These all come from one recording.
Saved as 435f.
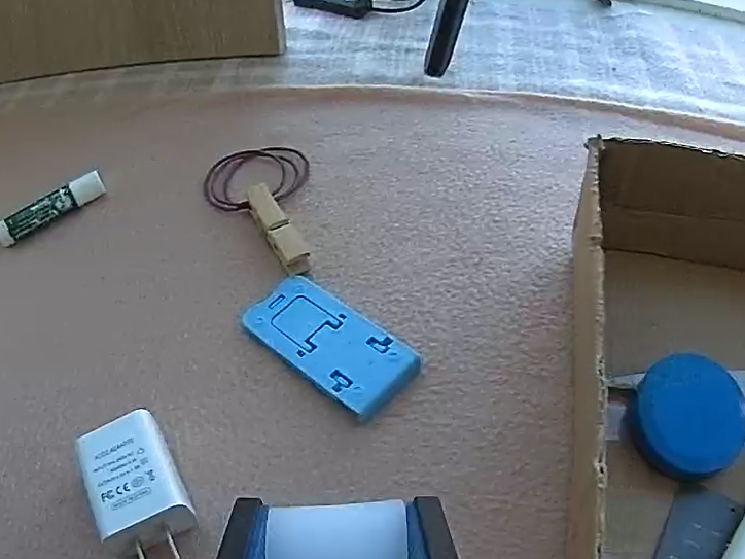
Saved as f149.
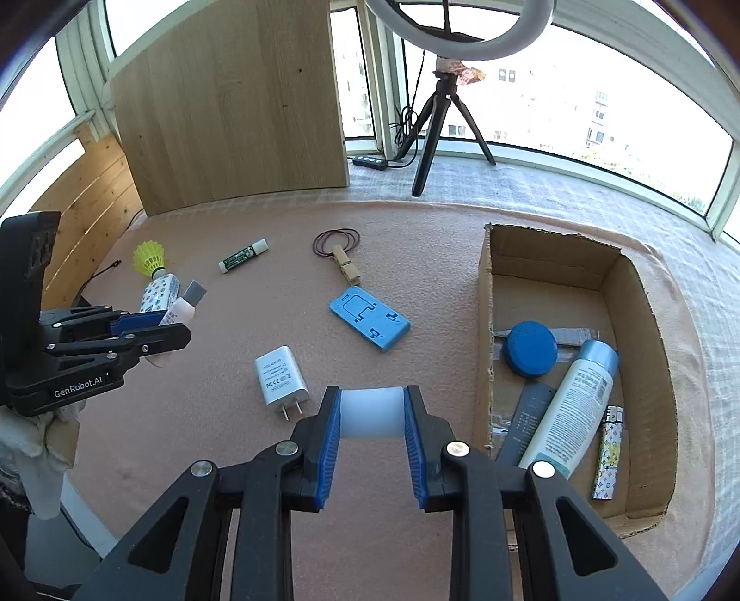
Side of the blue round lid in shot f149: right.
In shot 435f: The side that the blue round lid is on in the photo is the right.
